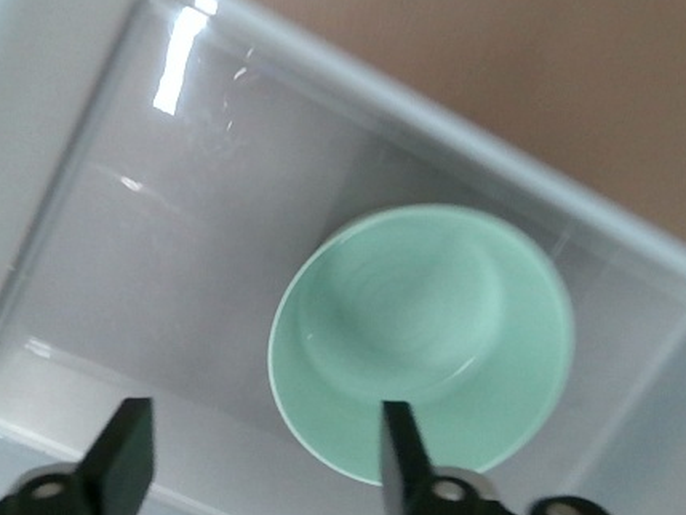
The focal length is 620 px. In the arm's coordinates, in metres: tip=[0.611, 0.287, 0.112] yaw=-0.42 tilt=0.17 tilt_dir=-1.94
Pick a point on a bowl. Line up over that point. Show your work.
Bowl: at (421, 339)
Going straight down, the gripper lands at: (278, 270)
Gap right in the picture ≈ 0.062 m
Gap up in the picture ≈ -0.033 m
Picture right, in the arm's axes = (cos(yaw), sin(yaw)) = (cos(-0.42), sin(-0.42)) = (0.913, -0.408)
Picture up, in the arm's axes = (-sin(yaw), cos(yaw)) = (0.408, 0.913)
Move = gap right × picture right + gap up × picture up = 0.062 × (0.913, -0.408) + (-0.033) × (0.408, 0.913) = (0.043, -0.055) m
New position = tip + move = (0.611, 0.287) + (0.043, -0.055) = (0.654, 0.232) m
Length of the move = √(0.043² + (-0.055)²) = 0.070 m
Lined up already (within 0.02 m)? 0.070 ≥ 0.02, so no
